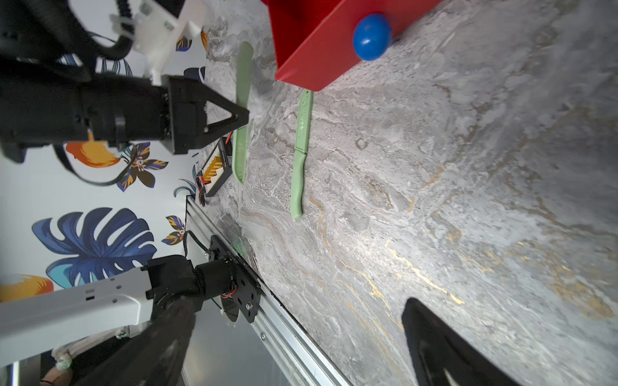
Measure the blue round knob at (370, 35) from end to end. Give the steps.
Physical size ~ 2.9 cm
Edge pixels: (360, 21), (383, 52)
Size in pixels = sqrt((383 - 360)**2 + (52 - 21)**2) = 39 px
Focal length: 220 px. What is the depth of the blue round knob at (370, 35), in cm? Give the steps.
Depth = focal length * physical size / size in pixels = 220 * 2.9 / 39 = 16.4 cm
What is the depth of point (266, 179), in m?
0.358
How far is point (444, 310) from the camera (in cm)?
18.0
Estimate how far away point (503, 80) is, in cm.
15.0
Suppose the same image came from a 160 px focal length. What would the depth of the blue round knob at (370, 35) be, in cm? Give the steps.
Depth = focal length * physical size / size in pixels = 160 * 2.9 / 39 = 11.9 cm
